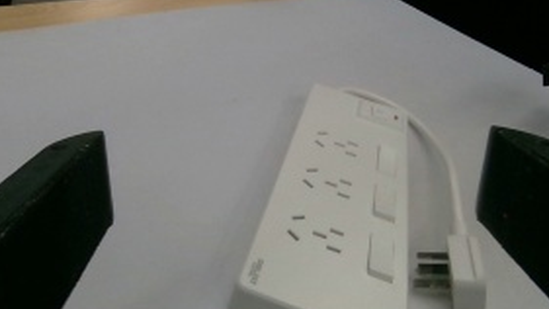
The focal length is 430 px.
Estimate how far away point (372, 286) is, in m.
0.22
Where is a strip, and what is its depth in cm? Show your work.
Position in the image: (338, 212)
Endpoints: (272, 192), (484, 274)
Apparent size = sqrt((484 - 272)^2 + (274 - 192)^2) = 227 px
Real size: about 12.3 cm
Depth = focal length * real size / apparent size = 430 * 12.3 / 227 = 23.3 cm
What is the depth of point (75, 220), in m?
0.08
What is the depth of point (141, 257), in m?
0.23
